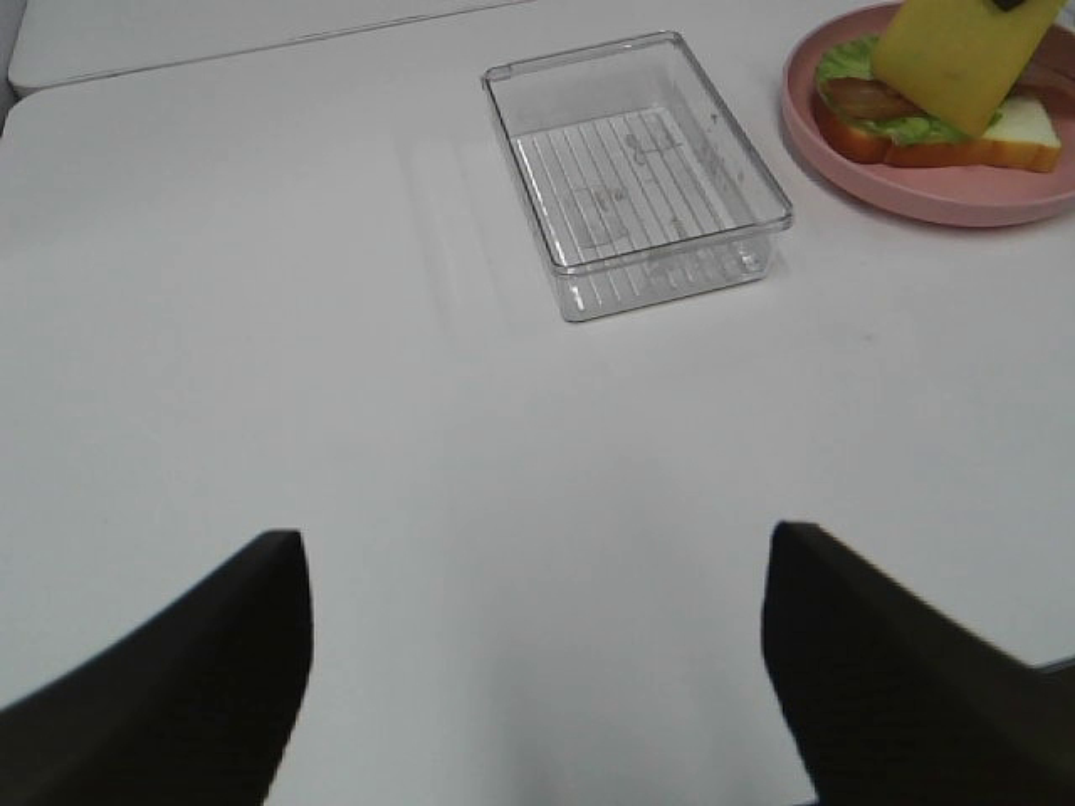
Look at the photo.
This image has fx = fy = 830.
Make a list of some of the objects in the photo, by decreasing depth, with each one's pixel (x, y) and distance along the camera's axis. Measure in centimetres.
green lettuce leaf: [852, 57], 55.2 cm
bacon strip: [855, 98], 51.8 cm
pink plate: [949, 195], 50.1 cm
bread slice: [1023, 136], 50.1 cm
yellow sponge: [956, 59], 48.5 cm

